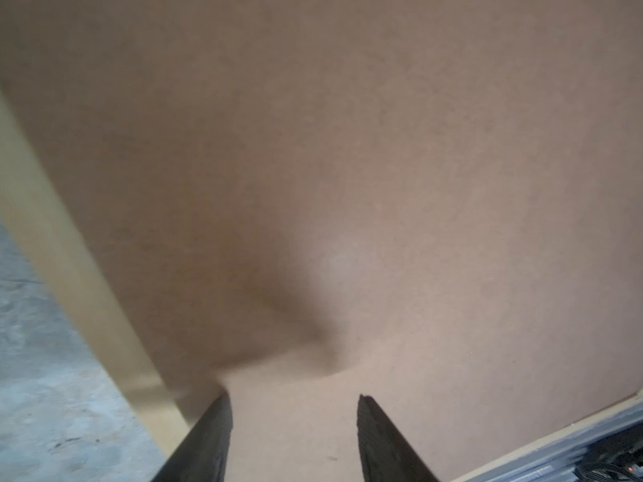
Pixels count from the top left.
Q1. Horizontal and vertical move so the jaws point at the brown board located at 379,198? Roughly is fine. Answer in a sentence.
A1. Translate 3 centimetres right and 6 centimetres up.

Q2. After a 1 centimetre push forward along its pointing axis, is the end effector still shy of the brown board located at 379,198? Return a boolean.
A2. true

